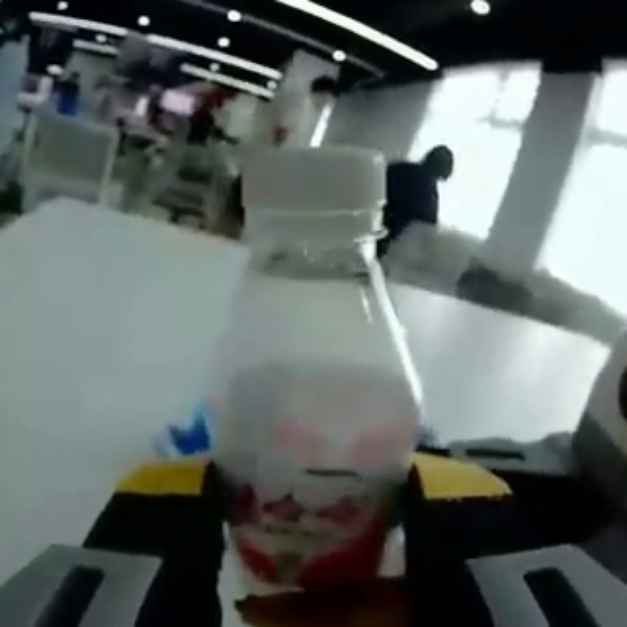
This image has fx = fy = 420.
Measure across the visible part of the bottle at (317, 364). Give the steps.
Physical size ≈ 4.1 cm
Edges: (214, 380), (407, 351)
Size in the image = √((407 - 214)² + (380 - 351)²) = 195 px
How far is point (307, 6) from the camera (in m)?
3.377
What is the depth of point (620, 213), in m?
2.081
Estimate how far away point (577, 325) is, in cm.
224.0
